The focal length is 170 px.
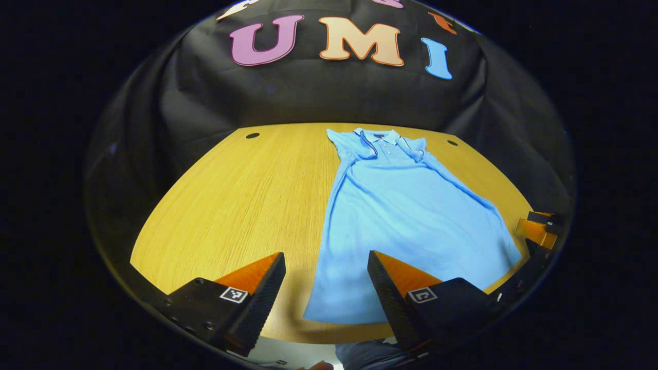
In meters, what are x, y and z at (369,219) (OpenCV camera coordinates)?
(0.058, 0.052, 0.225)

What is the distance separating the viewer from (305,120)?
2.061 ft

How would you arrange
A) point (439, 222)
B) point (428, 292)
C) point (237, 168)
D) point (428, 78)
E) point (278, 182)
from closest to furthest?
1. point (428, 292)
2. point (439, 222)
3. point (278, 182)
4. point (237, 168)
5. point (428, 78)

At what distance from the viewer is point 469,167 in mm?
360

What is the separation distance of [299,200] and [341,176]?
3.69 inches

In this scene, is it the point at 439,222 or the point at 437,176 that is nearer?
the point at 439,222

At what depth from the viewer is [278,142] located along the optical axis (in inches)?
18.19

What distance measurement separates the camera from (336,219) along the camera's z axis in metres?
0.228

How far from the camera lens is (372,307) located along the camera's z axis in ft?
0.396

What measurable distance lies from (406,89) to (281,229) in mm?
719

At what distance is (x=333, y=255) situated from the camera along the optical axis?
7.10 inches

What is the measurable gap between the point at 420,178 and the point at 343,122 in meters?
0.461

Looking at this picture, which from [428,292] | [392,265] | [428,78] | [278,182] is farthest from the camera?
[428,78]

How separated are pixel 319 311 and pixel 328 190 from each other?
21.1 centimetres

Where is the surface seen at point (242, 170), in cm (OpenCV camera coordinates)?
(-19.4, -4.2, 33.3)

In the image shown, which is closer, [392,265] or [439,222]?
[392,265]

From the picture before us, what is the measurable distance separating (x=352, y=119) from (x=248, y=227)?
612mm

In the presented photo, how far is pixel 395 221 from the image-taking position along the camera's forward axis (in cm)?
21.9

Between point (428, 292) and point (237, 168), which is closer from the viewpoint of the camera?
point (428, 292)

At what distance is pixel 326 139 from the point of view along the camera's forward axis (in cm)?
47.7

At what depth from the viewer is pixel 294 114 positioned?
0.604 m

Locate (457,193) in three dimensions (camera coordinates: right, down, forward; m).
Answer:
(0.263, 0.014, 0.262)

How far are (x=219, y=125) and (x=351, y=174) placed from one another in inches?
26.33
